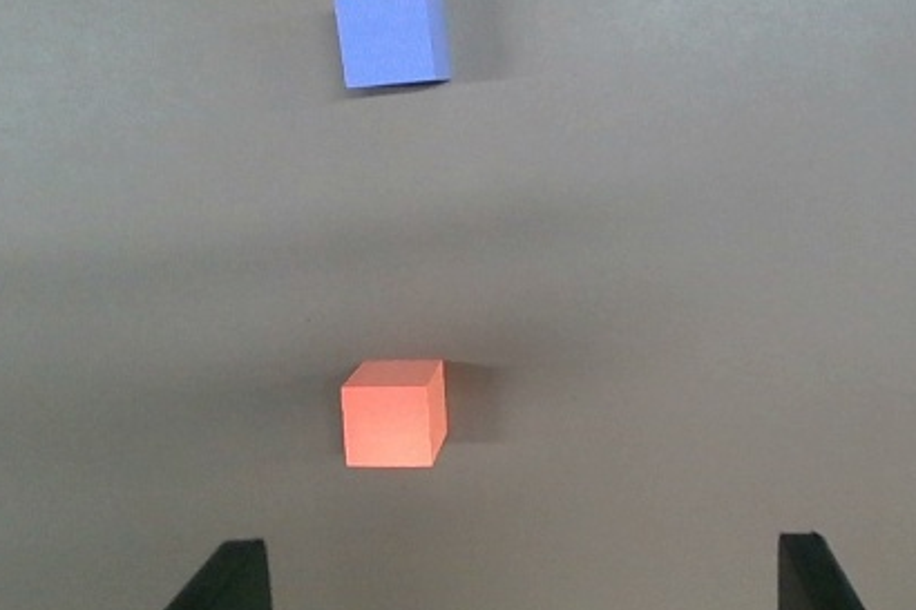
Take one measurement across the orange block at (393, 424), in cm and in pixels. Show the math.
Real size: about 7.8 cm
Edge pixels: (393, 360), (393, 465)
Size in the image = 465 - 360 = 105 px
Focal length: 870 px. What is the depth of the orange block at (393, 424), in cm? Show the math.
Depth = focal length * real size / size in the image = 870 * 7.8 / 105 = 64.6 cm
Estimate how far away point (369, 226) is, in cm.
64.9
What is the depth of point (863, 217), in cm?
63.3
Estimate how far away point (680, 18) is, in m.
0.611
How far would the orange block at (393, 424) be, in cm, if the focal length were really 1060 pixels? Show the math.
Depth = focal length * real size / size in the image = 1060 * 7.8 / 105 = 78.7 cm
